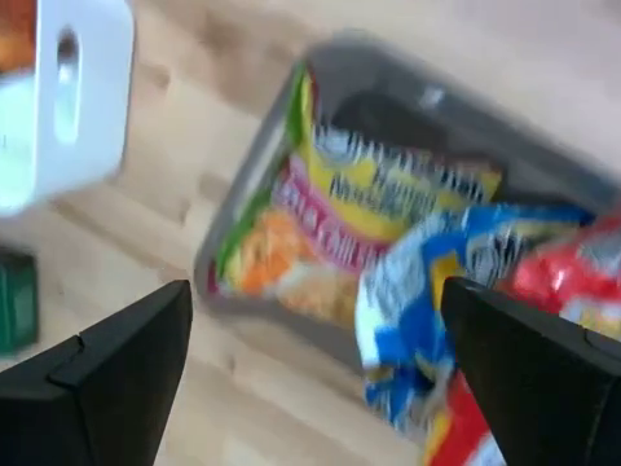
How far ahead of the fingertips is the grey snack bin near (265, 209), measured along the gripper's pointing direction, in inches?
Approx. 3.1 inches
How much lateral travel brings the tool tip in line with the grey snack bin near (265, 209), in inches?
Left by 0.8 inches
